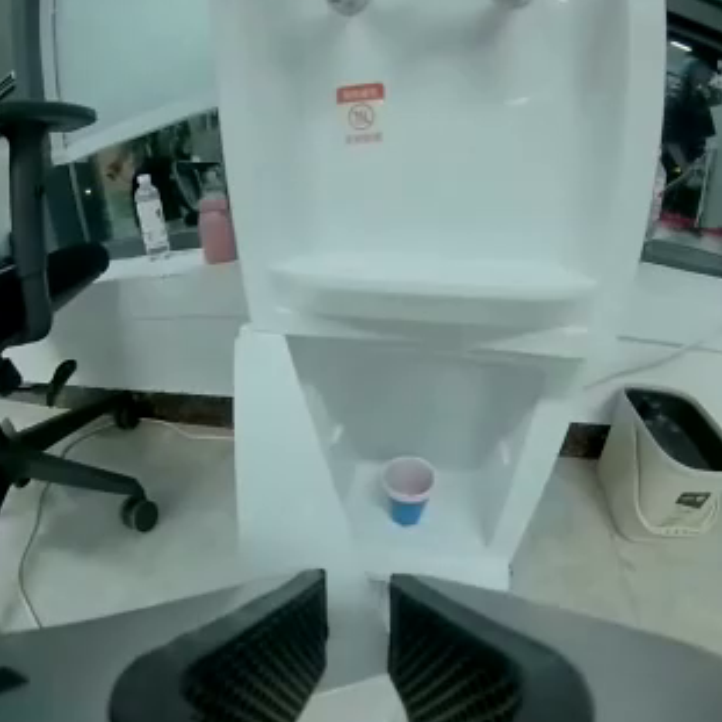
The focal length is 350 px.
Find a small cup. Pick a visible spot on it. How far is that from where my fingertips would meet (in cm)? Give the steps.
Where the fingertips would meet: at (344, 558), depth ≈ 10.7 cm
Small cup: at (407, 479), depth ≈ 47.0 cm
Ahead = object depth - fingertip depth = 47.0 - 10.7 = 36.3 cm
Right of the fingertips ≈ 6.3 cm
Down from the fingertips ≈ 6.4 cm
Total distance = √(ahead² + right² + down²) = √(36.3² + 6.3² + 6.4²) = 37.4 cm
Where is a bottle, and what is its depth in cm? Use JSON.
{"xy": [149, 210], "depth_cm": 72.7}
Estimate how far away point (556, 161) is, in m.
0.192
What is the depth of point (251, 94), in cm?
19.1
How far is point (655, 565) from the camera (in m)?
0.445
